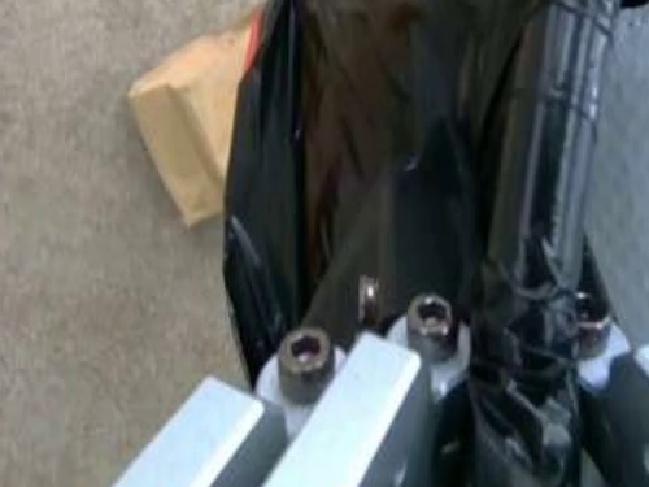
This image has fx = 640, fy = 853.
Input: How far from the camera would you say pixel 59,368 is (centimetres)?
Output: About 42.6 centimetres.
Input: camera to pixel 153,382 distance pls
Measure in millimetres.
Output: About 447 millimetres.
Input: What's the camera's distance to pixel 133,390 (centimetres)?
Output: About 44.0 centimetres.
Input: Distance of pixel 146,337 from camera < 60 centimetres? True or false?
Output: True.
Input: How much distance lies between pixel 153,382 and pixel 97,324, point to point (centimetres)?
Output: About 4.6 centimetres.
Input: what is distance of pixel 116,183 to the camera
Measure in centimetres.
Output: About 47.3 centimetres.
